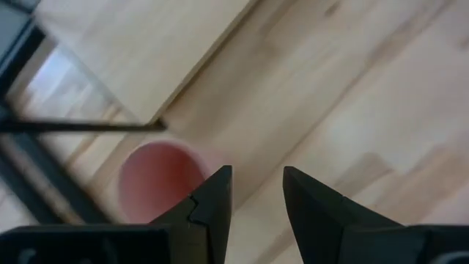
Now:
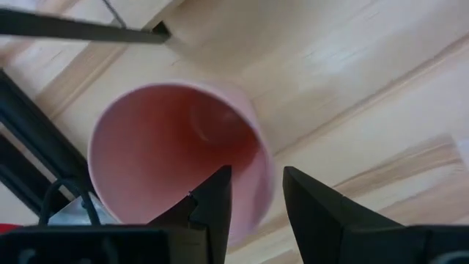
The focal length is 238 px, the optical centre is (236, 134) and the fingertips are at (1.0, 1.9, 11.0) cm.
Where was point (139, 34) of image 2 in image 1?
[144, 126]
